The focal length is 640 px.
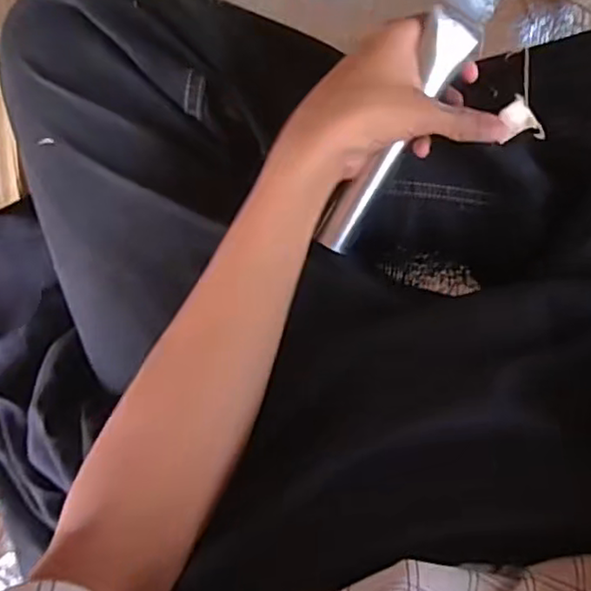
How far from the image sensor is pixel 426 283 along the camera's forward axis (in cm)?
57.3

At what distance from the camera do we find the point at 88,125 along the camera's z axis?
16.62 inches

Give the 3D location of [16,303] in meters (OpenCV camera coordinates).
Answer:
(-0.227, 0.000, 0.600)

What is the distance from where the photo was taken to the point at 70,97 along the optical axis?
1.374ft

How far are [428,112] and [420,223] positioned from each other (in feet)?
0.362

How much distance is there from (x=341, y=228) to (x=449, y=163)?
0.092 meters

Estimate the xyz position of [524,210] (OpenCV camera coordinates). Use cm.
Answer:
(16.9, -6.4, 44.5)

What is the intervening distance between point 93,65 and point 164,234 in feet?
0.373

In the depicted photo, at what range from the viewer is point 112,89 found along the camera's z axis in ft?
1.380

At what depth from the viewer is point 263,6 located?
0.613 meters

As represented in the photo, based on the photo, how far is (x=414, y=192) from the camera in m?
0.453

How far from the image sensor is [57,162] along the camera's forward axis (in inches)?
17.22

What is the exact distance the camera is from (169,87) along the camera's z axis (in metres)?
0.427

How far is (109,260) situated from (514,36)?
0.409 meters

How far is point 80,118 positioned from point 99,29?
57 mm

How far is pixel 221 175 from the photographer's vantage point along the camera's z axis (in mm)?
445

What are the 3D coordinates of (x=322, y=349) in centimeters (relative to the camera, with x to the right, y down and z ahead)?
(2.2, 3.3, 44.2)
